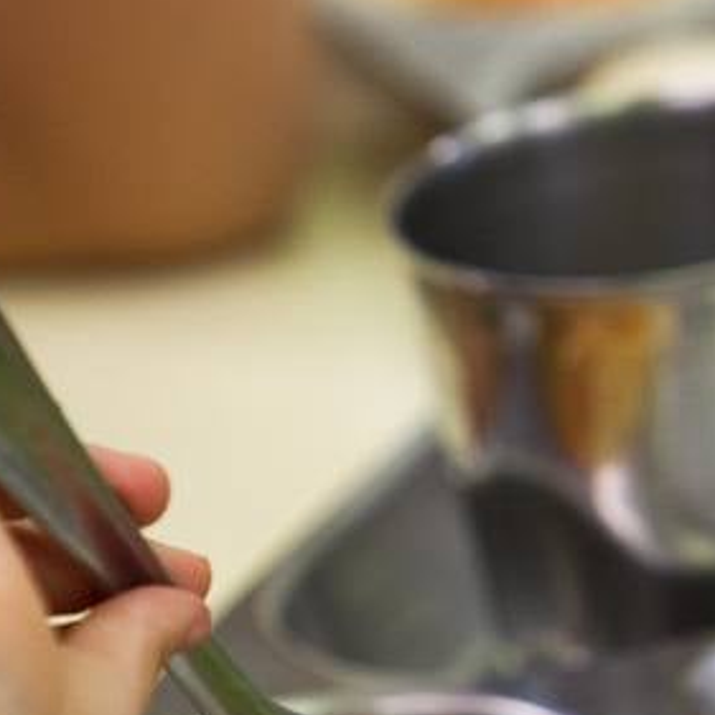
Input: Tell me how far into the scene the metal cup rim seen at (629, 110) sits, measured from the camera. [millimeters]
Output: 779 mm
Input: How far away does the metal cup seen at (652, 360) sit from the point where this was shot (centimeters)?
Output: 72.3 cm
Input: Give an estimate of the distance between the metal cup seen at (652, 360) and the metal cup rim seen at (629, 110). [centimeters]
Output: 7.0 cm
